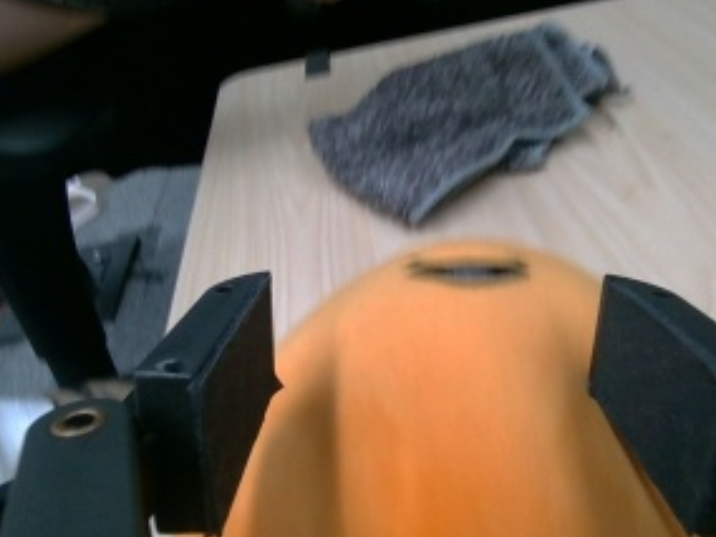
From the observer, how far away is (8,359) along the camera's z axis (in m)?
1.264

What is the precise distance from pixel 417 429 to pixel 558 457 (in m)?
0.023

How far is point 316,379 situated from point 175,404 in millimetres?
45

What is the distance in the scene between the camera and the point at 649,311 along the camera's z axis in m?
0.080

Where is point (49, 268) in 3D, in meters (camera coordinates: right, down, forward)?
(-0.249, 0.000, 0.451)

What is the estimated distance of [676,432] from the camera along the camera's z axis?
0.239 feet

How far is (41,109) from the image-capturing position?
0.359m

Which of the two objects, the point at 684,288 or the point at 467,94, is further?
the point at 467,94

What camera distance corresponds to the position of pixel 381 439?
9.3cm

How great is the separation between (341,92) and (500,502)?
385 mm

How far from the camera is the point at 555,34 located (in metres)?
0.304

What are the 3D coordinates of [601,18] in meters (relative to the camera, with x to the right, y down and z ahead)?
(0.200, -0.206, 0.441)

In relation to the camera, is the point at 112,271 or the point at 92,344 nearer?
the point at 92,344

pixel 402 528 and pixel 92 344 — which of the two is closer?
pixel 402 528

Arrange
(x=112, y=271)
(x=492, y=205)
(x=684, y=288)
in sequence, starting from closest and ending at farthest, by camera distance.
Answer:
(x=684, y=288) → (x=492, y=205) → (x=112, y=271)

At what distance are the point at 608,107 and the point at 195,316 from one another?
1.107 feet

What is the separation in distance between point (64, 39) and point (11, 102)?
5.7 centimetres

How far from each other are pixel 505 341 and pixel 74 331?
483 mm

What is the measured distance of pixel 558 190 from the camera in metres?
0.292

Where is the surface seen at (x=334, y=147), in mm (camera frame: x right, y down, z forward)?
(-14, -71, 324)

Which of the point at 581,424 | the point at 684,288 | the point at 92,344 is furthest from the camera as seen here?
the point at 92,344

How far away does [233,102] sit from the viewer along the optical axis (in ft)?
1.470

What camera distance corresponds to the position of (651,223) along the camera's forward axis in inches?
10.28
